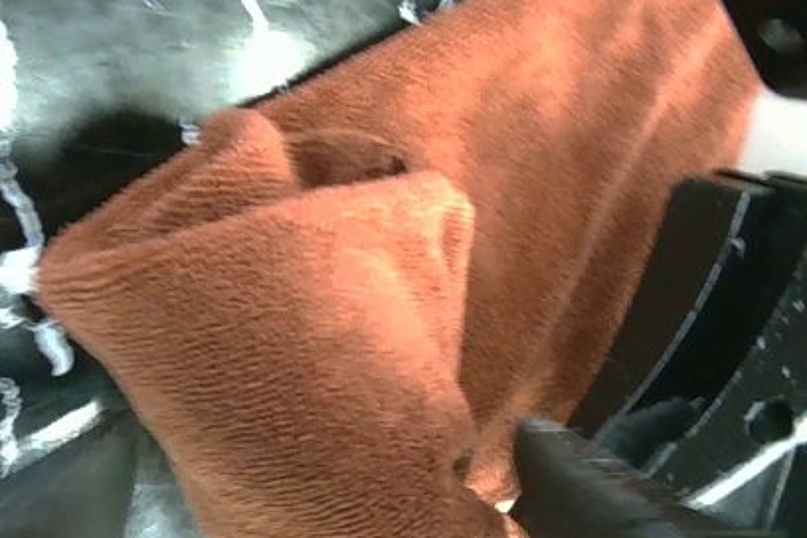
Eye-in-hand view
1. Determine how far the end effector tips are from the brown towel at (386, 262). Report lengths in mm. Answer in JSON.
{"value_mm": 46}
